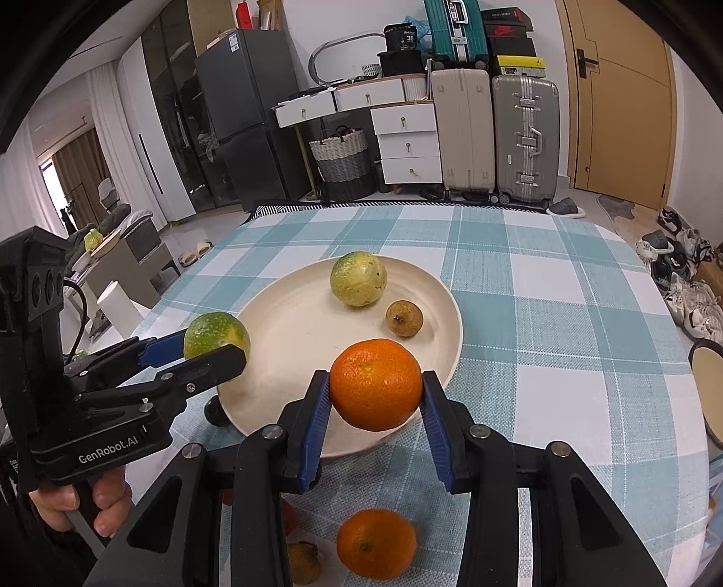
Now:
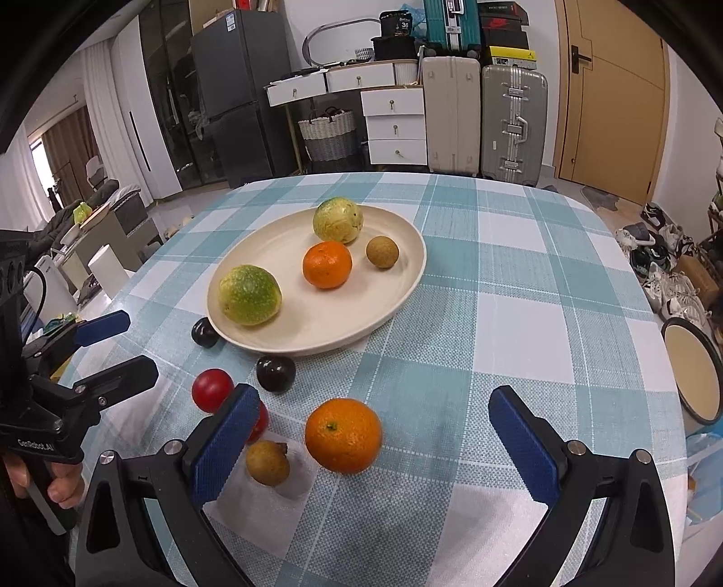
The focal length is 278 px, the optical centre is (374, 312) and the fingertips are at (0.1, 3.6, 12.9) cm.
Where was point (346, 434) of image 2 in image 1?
[381, 554]
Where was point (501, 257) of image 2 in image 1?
[539, 315]
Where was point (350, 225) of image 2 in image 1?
[374, 287]
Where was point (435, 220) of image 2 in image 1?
[465, 268]
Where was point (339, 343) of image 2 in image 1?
[369, 447]
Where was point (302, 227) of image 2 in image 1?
[318, 281]
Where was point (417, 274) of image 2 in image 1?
[454, 355]
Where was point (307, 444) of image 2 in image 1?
[340, 557]
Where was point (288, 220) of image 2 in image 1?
[303, 273]
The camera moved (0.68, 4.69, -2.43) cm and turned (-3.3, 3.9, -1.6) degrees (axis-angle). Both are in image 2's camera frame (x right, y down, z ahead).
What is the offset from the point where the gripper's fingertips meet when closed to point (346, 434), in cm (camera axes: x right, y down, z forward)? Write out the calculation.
In image 1: (381, 554)
Lens distortion: too large to triangulate
Estimated depth ≈ 12.0 cm
Right of the camera ≈ -1.3 cm
Down from the camera ≈ 5.7 cm
From the fingertips = (right, down, depth) − fingertips = (-1.3, 5.7, 12.0) − (0.1, 3.6, 12.9) = (-1.4, 2.1, -0.9) cm
Is that point where the fingertips would close? maybe
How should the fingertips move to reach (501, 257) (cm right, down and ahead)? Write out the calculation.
In image 1: (539, 315)
Lens distortion: too large to triangulate
Estimated depth ≈ 24.4 cm
Right of the camera ≈ 12.2 cm
Down from the camera ≈ -5.3 cm
From the fingertips = (right, down, depth) − fingertips = (12.2, -5.3, 24.4) − (0.1, 3.6, 12.9) = (12.1, -8.9, 11.5) cm
Is that point where the fingertips would close? no
